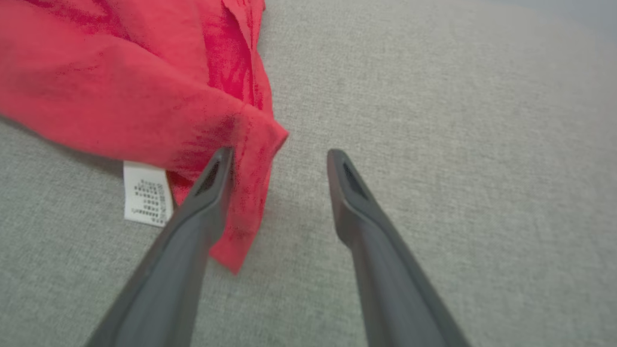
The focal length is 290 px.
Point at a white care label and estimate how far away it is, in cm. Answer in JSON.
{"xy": [145, 180], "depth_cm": 13.9}
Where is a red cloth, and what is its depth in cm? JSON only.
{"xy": [58, 49], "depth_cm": 17.3}
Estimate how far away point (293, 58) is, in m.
0.211
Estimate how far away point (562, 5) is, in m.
0.608
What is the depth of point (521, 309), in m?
0.115
